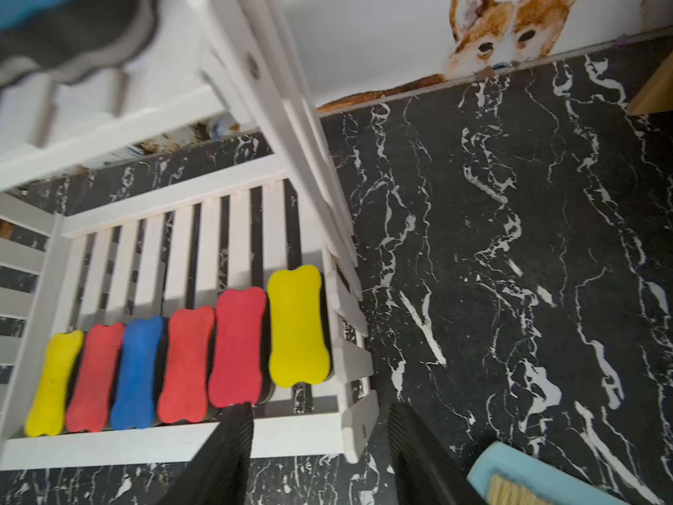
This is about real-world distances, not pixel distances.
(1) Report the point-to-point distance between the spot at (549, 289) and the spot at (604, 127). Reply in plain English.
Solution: The straight-line distance between the spot at (549, 289) and the spot at (604, 127) is 0.191 meters.
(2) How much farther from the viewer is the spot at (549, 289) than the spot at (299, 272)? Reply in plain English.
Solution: Relative to the camera, the spot at (549, 289) is deeper than the spot at (299, 272) by 0.082 meters.
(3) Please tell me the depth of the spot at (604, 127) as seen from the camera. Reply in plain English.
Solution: The camera sees the spot at (604, 127) at a depth of 0.335 meters.
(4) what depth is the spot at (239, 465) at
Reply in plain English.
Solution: From where the picture was taken, the spot at (239, 465) is about 0.077 meters away.
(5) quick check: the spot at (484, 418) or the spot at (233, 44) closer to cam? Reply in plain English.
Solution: Measured from the camera, the closer of the spot at (484, 418) and the spot at (233, 44) is the spot at (233, 44).
